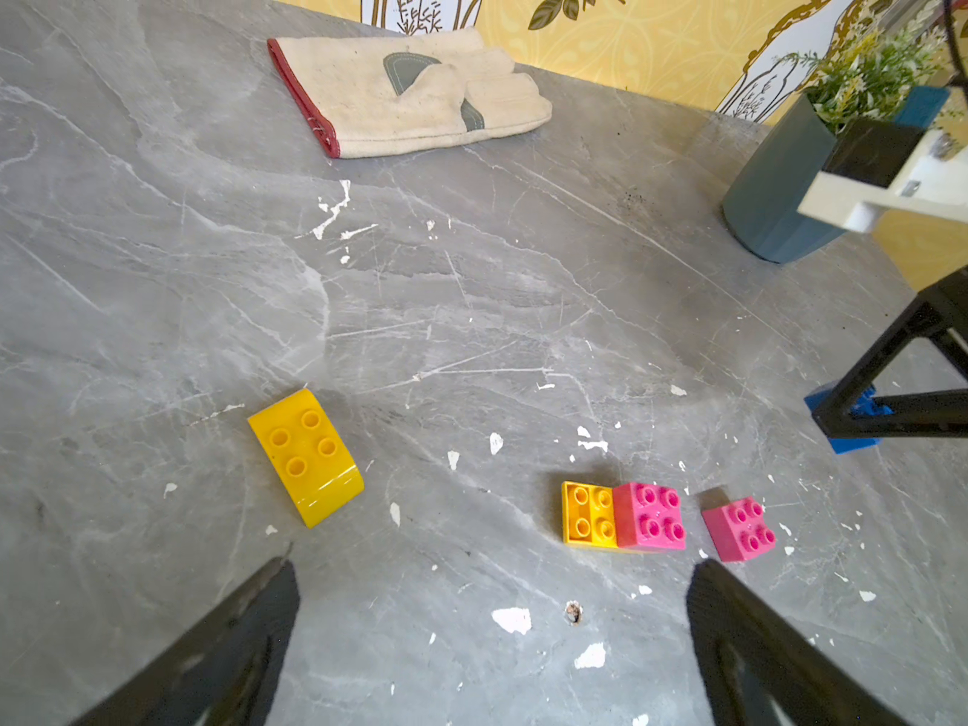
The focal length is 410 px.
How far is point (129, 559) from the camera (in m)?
0.178
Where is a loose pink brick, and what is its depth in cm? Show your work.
Location: (739, 527)
Edge pixels: (713, 541), (764, 520)
Size in pixels = √((764 − 713)² + (541 − 520)²) = 55 px
Actual size ≈ 3.6 cm
Distance = focal length × actual size ÷ size in pixels = 410 × 3.6 ÷ 55 = 26.8 cm
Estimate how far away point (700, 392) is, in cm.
33.8
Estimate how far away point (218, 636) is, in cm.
7.4
